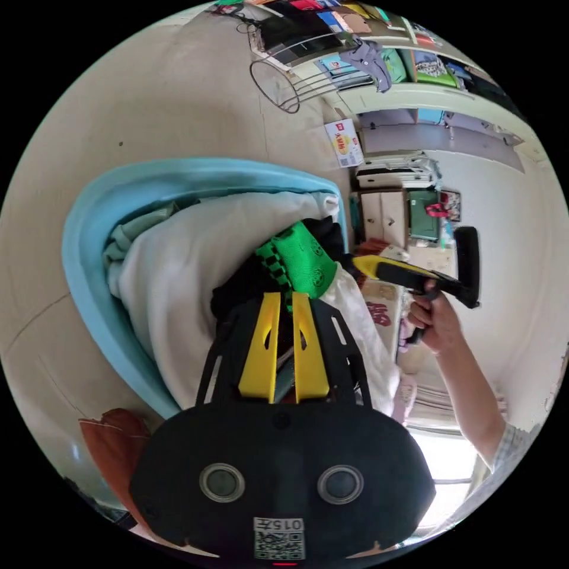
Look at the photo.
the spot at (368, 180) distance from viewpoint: 1191 millimeters
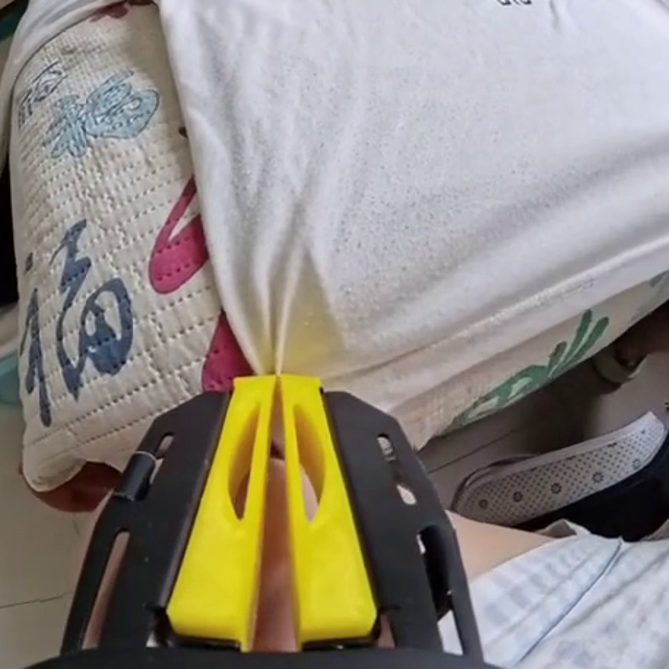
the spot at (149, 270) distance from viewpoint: 189 millimeters
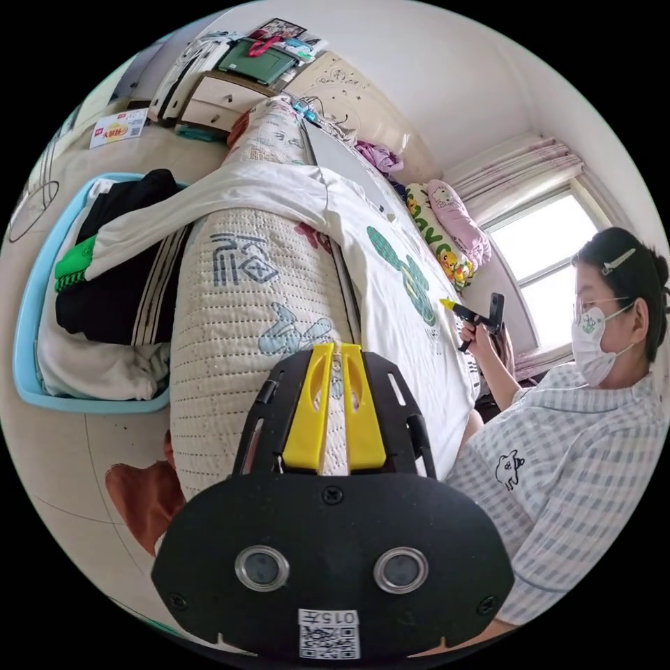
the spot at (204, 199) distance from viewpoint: 181 millimeters
